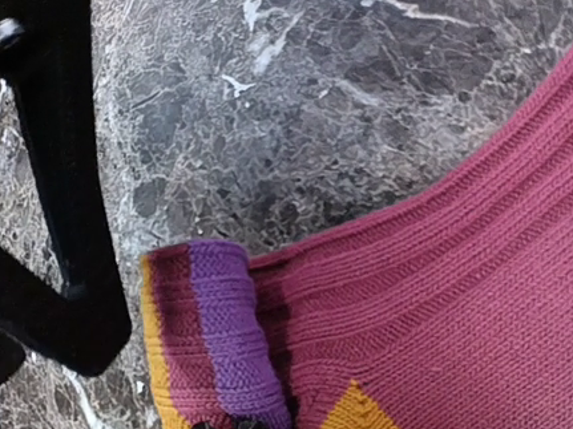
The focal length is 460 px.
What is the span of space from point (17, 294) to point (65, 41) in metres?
0.047

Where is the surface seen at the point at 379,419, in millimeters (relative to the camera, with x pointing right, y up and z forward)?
(20, -41, 85)

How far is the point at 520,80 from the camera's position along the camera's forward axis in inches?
3.97

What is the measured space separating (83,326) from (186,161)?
8.6cm

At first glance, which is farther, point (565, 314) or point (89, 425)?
point (89, 425)

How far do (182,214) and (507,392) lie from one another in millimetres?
109

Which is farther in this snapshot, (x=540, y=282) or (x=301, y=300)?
(x=301, y=300)

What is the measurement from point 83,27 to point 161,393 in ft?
0.260

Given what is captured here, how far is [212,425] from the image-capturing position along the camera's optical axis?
0.086 metres

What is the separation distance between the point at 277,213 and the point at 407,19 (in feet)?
0.229

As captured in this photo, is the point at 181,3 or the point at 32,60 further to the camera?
the point at 181,3

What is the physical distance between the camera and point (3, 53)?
6.6 centimetres

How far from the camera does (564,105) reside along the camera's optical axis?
0.083 m

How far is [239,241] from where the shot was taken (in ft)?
0.428

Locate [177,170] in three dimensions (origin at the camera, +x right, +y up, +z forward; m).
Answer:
(-0.038, 0.015, 0.155)

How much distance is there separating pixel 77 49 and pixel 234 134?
0.243 feet

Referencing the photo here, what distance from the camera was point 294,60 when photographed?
5.64 inches

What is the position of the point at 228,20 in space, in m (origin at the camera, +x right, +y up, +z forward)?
(-0.022, 0.078, 0.171)

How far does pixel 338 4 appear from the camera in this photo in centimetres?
14.1

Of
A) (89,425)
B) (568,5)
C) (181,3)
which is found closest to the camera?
(568,5)

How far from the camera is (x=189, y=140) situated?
157 millimetres

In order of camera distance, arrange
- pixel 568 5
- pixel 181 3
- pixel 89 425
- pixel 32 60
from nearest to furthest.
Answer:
pixel 32 60, pixel 568 5, pixel 89 425, pixel 181 3

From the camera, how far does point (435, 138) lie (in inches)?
4.29
